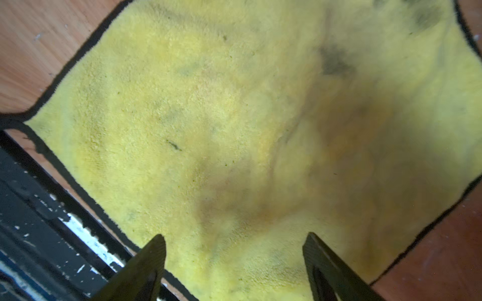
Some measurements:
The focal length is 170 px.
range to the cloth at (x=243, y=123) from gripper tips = 0.076 meters
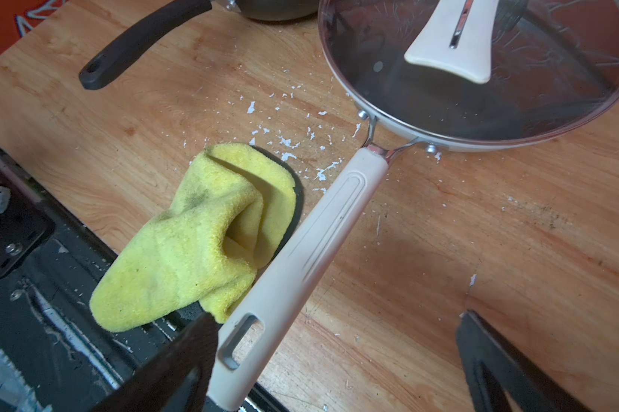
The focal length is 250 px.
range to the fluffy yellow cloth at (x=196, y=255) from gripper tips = 0.174 meters
